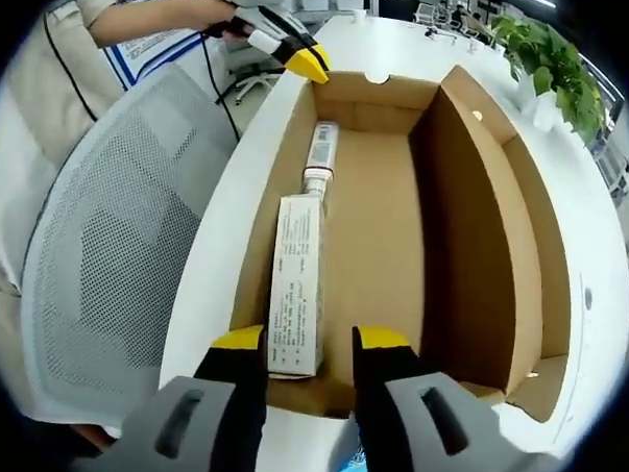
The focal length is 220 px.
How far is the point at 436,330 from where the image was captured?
5.98 inches

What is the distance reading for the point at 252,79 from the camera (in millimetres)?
1624

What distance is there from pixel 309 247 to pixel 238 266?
9.9 centimetres

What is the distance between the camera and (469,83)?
16.1 cm

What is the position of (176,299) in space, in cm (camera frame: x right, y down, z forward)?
(-14.4, 6.8, 19.1)

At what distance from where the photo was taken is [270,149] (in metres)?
0.27

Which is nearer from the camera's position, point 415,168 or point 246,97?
point 415,168

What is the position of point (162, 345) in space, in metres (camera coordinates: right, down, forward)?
(-0.180, 0.132, 0.191)

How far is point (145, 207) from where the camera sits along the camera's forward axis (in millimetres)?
195

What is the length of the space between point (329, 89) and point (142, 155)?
23.0 centimetres

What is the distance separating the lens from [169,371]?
0.513 ft

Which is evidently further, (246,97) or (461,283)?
(246,97)

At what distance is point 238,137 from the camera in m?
0.30

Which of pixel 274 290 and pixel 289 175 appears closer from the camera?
pixel 274 290

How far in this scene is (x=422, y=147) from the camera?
0.768 feet

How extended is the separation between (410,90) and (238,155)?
234 mm

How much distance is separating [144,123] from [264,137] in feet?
0.55

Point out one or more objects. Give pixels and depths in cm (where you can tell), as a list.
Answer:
- tube (321, 153): 21.4 cm
- long white carton (297, 288): 12.4 cm
- grey mesh chair (110, 267)
